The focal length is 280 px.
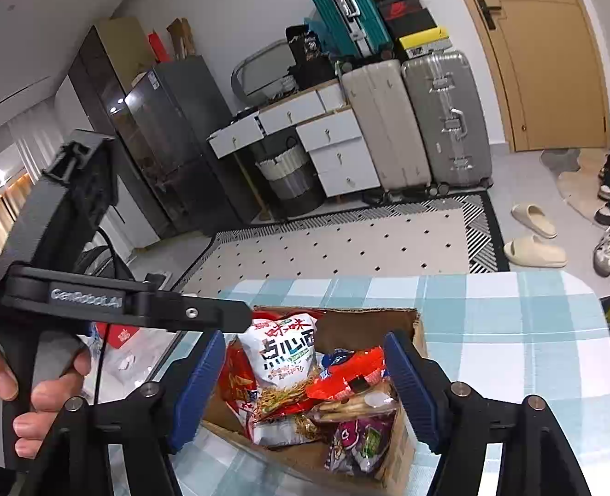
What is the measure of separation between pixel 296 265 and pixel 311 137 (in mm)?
884

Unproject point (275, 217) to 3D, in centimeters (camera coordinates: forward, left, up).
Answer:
(236.6, 24.5, 25.8)

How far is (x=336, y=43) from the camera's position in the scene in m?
1.40

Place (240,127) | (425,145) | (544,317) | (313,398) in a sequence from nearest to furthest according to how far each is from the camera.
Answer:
(313,398) → (544,317) → (425,145) → (240,127)

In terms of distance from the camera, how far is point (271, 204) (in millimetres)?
2361

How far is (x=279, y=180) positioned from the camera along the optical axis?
2120 mm

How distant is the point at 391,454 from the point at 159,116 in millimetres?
2748

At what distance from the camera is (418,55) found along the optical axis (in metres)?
1.29

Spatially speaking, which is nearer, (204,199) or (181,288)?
(181,288)

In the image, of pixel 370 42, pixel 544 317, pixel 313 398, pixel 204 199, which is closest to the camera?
pixel 313 398

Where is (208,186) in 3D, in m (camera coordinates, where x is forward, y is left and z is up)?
(2.422, 0.867, 0.560)

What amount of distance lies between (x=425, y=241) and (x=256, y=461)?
136.7cm

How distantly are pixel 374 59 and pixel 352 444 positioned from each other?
1840 mm

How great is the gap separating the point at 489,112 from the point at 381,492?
2.51 metres

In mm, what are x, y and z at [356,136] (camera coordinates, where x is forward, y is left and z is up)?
(1722, -333, 727)

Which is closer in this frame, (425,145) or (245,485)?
(245,485)

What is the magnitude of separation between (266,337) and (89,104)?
3916mm

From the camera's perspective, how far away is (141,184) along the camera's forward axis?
2.85 meters

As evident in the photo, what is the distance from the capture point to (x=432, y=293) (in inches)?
15.53

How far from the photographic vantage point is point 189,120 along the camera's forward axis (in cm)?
208.6

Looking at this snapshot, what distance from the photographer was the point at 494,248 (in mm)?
1151

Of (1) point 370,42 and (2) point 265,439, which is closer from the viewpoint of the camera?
(2) point 265,439

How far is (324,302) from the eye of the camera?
1.569 feet
